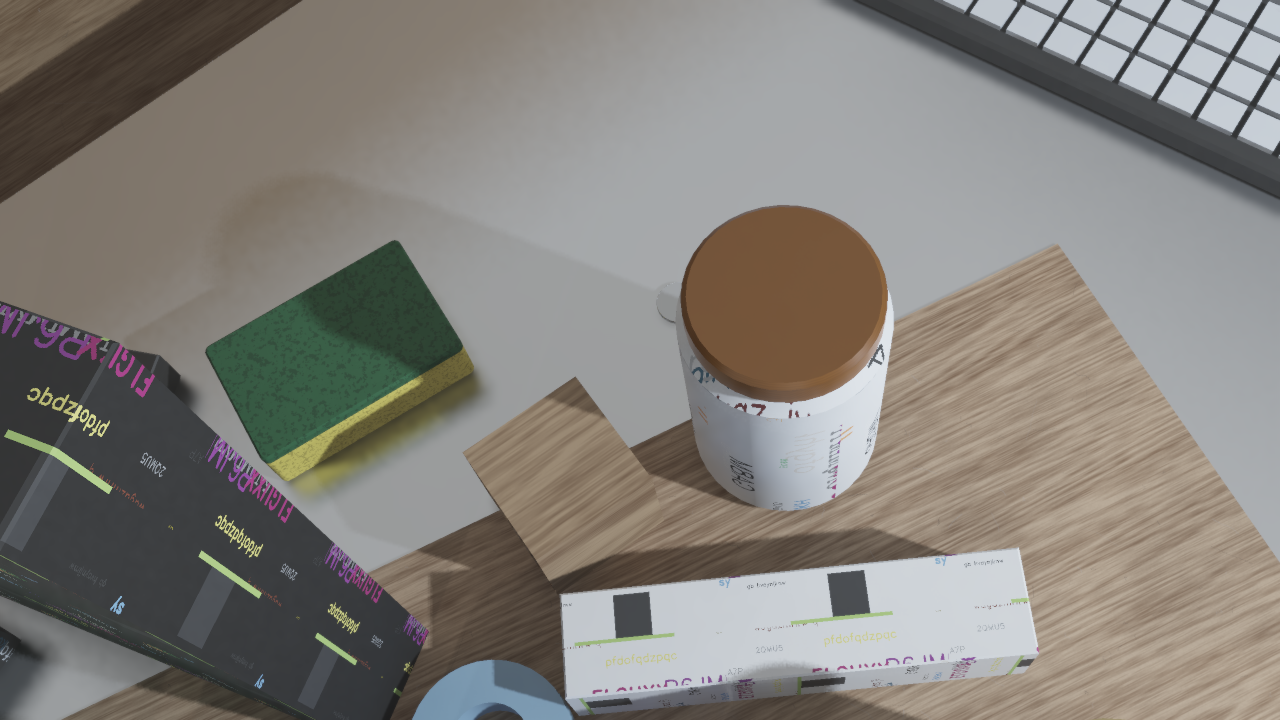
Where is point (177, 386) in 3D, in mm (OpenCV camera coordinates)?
(-212, 12, 638)

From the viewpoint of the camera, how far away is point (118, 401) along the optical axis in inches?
12.52

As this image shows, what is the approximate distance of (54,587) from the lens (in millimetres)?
339

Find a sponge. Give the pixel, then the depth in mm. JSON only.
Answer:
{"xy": [338, 361], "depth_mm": 601}

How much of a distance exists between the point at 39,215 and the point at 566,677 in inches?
14.32

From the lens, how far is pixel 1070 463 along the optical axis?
1.905ft

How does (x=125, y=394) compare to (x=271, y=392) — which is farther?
(x=271, y=392)

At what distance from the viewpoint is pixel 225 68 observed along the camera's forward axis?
2.323ft

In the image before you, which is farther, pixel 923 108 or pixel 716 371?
pixel 923 108

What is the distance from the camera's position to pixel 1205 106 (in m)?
0.624

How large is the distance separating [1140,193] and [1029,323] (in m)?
0.084

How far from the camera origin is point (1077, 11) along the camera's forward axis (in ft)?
2.135

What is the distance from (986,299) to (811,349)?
175mm

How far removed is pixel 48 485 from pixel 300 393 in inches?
11.60

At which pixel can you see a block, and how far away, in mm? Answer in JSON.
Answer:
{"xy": [566, 484], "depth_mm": 541}

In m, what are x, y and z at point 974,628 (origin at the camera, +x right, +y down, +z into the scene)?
(0.125, 0.100, 0.519)

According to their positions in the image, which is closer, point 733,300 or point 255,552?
point 255,552

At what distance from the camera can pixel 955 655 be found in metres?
0.515

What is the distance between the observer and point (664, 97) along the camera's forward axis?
0.675m
